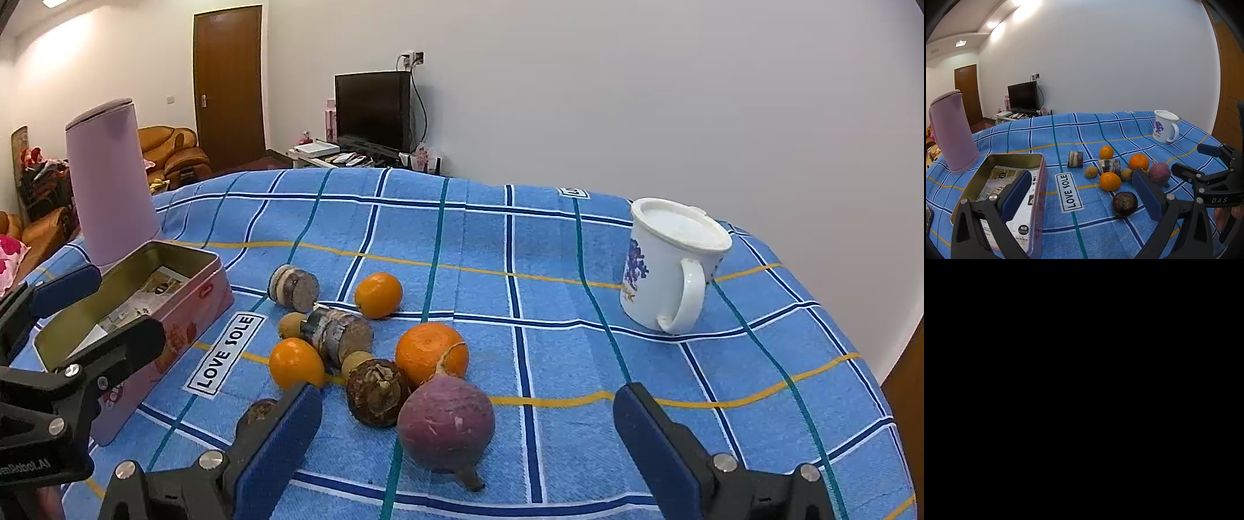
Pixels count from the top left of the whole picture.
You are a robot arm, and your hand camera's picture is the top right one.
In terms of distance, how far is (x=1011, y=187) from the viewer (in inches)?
3.08

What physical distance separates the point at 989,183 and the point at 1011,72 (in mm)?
2388

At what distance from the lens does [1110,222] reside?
0.147 metres

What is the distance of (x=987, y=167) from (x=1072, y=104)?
4.698 feet

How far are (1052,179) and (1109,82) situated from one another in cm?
127.7

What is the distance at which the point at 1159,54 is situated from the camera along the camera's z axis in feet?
2.787

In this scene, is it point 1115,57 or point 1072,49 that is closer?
point 1115,57

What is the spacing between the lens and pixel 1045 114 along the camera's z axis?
1621mm

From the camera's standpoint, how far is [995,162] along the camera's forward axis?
0.240 meters

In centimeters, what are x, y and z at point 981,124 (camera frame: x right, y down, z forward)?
(-316.5, -39.1, 285.8)

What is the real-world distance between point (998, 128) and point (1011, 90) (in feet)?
6.160

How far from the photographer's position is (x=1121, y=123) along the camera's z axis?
42.2cm

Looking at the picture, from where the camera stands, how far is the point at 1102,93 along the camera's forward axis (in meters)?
1.330

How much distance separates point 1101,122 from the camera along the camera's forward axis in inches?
16.37

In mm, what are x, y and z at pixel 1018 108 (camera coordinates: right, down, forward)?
(-1092, -490, 1864)

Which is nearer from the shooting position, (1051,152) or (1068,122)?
(1051,152)

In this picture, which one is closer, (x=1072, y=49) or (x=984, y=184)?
(x=984, y=184)
